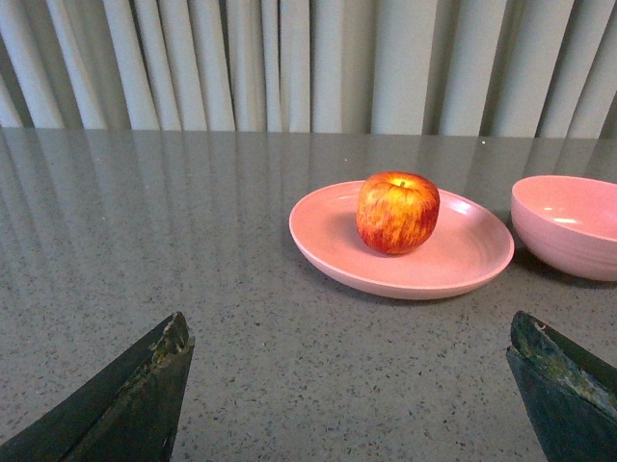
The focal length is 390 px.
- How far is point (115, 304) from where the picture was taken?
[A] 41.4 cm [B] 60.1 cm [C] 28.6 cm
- C
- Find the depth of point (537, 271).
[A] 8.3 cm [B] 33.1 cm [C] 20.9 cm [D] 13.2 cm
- B
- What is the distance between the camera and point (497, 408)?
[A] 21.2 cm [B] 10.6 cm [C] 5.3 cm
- A
